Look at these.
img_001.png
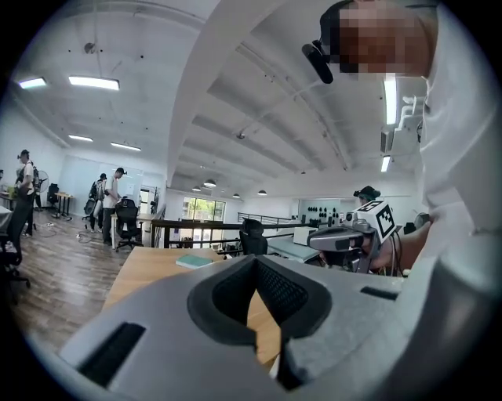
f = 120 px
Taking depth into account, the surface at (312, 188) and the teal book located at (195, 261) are 5.99 m apart.
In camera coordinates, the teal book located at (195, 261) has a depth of 0.82 m.
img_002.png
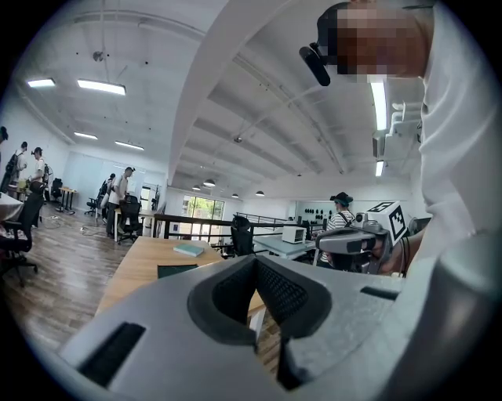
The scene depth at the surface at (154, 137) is 3.80 m.
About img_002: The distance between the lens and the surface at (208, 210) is 5.90 m.
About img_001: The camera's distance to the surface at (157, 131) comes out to 3.30 m.
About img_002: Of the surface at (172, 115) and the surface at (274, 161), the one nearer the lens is the surface at (172, 115).
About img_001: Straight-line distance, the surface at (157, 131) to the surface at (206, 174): 3.18 m.
